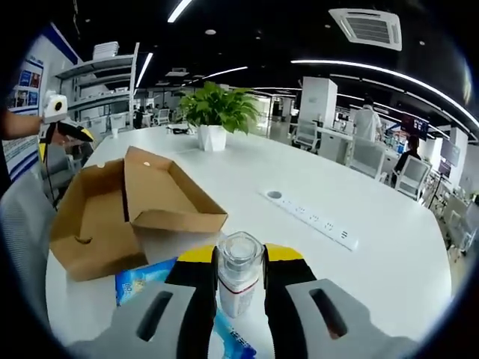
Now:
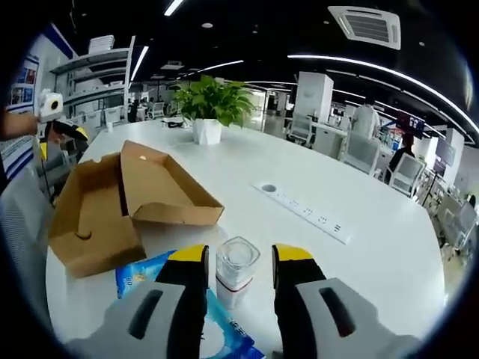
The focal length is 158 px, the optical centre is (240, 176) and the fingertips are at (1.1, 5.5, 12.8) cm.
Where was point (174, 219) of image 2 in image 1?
[176, 226]
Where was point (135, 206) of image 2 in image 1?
[135, 212]
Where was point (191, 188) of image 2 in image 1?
[195, 195]
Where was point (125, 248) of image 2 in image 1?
[126, 254]
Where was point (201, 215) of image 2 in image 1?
[204, 222]
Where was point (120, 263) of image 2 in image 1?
[120, 269]
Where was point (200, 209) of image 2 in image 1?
[204, 216]
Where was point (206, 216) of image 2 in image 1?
[209, 223]
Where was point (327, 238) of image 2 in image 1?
[334, 245]
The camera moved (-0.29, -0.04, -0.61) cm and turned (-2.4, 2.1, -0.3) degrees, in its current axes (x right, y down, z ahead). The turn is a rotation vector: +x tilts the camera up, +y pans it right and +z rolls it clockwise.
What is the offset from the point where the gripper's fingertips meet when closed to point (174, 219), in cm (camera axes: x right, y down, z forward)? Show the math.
Match in image 1: (176, 226)
Lens distortion: small
Corrected for the turn = (176, 226) rotated by (2.4, -2.1, 0.3) degrees = (170, 219)
Parallax in x = 170 - 174 = -4 px, too small to triangulate
Depth: about 20.5 cm
Right of the camera: about -9.3 cm
Down from the camera: about 6.1 cm
Offset = (right, down, depth) - fingertips = (-9.3, 6.1, 20.5) - (1.1, 5.5, 12.8) = (-10.4, 0.6, 7.7) cm
Between the fingers? no
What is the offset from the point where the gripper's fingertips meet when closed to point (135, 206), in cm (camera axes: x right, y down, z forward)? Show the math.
Match in image 1: (135, 212)
Lens distortion: too large to triangulate
Depth: about 18.4 cm
Right of the camera: about -14.8 cm
Down from the camera: about 4.1 cm
Offset = (right, down, depth) - fingertips = (-14.8, 4.1, 18.4) - (1.1, 5.5, 12.8) = (-15.9, -1.4, 5.6) cm
Between the fingers? no
